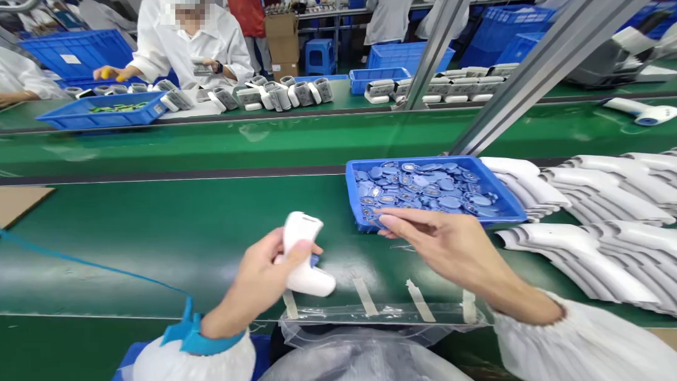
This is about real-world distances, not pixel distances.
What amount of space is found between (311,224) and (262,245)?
0.219 ft

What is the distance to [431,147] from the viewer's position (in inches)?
41.48

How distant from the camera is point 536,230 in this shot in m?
0.33

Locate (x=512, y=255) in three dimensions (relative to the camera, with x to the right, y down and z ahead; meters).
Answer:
(0.288, 0.146, 0.362)

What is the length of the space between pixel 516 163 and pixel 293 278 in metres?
0.47

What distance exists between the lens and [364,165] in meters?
0.40

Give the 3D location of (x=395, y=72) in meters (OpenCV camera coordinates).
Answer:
(0.210, -0.607, 0.809)

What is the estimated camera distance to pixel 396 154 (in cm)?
105.2

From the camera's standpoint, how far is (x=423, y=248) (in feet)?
0.67

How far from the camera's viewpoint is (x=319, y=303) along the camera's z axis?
0.28 meters

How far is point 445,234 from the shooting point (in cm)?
20.0

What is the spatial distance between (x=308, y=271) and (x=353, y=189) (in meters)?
0.19

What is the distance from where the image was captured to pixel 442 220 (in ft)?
0.68

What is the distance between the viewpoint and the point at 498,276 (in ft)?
0.57

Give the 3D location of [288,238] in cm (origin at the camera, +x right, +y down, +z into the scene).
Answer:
(-6.1, 7.8, 22.5)
